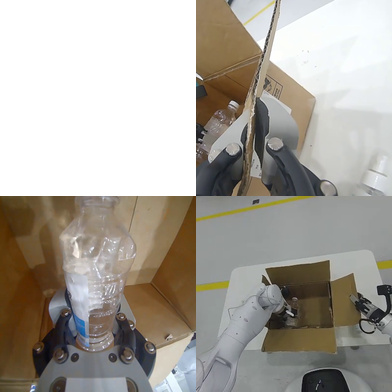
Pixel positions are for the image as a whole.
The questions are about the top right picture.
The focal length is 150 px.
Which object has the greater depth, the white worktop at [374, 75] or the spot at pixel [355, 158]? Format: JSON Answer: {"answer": "white worktop at [374, 75]"}
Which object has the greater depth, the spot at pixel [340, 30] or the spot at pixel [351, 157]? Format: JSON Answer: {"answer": "spot at pixel [340, 30]"}
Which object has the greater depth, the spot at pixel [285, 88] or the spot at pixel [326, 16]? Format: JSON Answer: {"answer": "spot at pixel [326, 16]"}
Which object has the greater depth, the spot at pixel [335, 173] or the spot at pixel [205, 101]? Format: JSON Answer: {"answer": "spot at pixel [205, 101]"}
